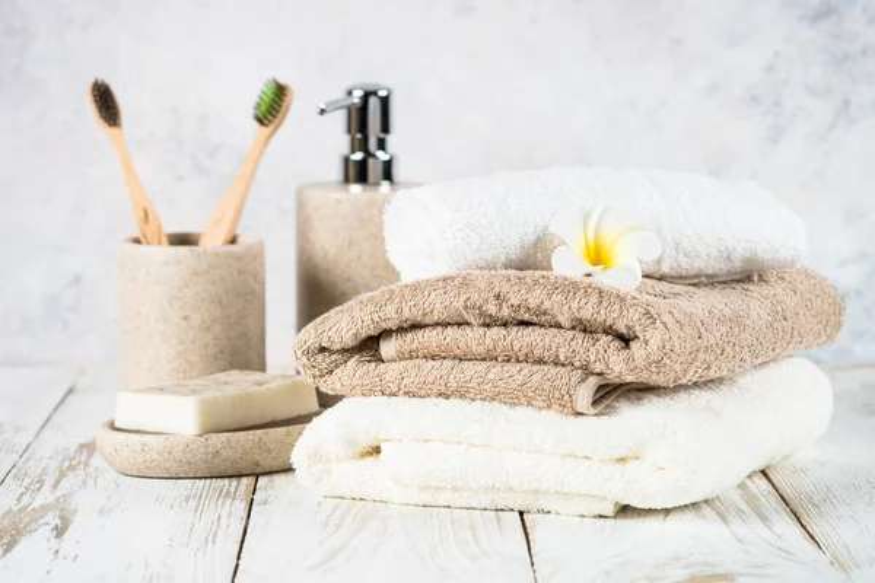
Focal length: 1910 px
[request] Between the beige folded towel seen at (562, 334) and the ceramic toothbrush holder, which is further from where the shot was taken?
[reply] The ceramic toothbrush holder
[request] Between the ceramic soap dish and the toothbrush with green bristle seen at (244, 178), which is further from where the shot was taken?
[reply] The toothbrush with green bristle
[request] Between the soap dispenser and the white folded towel seen at (563, 446), which is further from where the shot was taken?
[reply] The soap dispenser
[request] Between pixel (830, 32) and pixel (481, 315), which is further from where the shot was taken?
[reply] Pixel (830, 32)
[request] What distance separates pixel (710, 356) from the camera?
[reply] 0.840 m
[request] Please tell me the depth of pixel (403, 408) as seen from the camera.
[reply] 0.864 m
[request] How far from the toothbrush with green bristle seen at (244, 178) is the ceramic soap dish seen at (200, 449)?
[reply] 0.198 m
